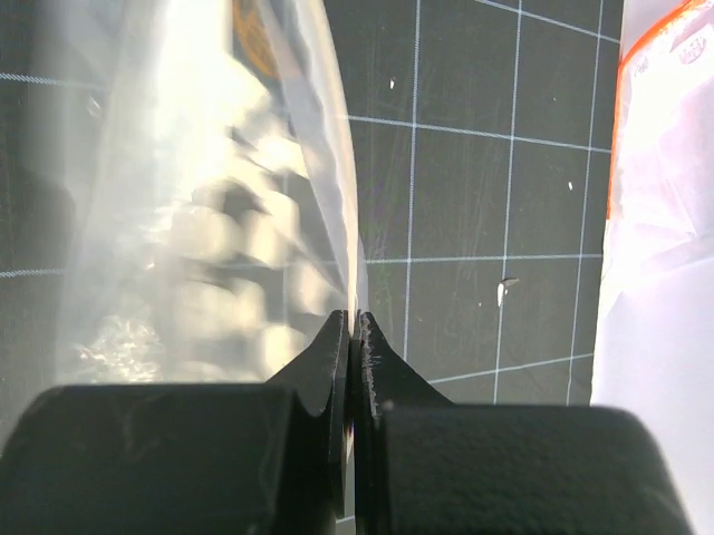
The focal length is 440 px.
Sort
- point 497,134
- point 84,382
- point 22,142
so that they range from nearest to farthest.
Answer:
1. point 22,142
2. point 84,382
3. point 497,134

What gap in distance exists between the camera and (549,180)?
0.417 m

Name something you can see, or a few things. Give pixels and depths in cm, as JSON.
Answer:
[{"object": "zip-top bag", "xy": [224, 256], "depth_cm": 28.2}, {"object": "orange strip", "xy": [616, 136], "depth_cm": 45.3}]

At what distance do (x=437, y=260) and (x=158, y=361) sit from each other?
0.744 feet

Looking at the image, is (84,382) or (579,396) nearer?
(84,382)

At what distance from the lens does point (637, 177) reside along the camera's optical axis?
1.524 feet

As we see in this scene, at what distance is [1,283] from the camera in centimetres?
24.6

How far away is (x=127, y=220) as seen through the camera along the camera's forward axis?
10.41 inches

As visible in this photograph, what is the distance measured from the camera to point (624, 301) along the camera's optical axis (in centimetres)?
49.1

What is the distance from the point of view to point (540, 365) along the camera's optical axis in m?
0.443

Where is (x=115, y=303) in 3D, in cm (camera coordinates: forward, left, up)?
(26.4, 14.8, -2.2)

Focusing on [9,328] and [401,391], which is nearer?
[401,391]

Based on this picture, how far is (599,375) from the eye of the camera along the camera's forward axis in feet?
1.598

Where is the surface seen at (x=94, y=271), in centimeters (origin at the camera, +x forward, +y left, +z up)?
(26.0, 15.9, -0.3)

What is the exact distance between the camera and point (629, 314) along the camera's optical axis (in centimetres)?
49.7

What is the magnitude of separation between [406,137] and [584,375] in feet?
1.084

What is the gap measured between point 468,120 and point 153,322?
288 mm

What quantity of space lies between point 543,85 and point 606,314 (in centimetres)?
25.6
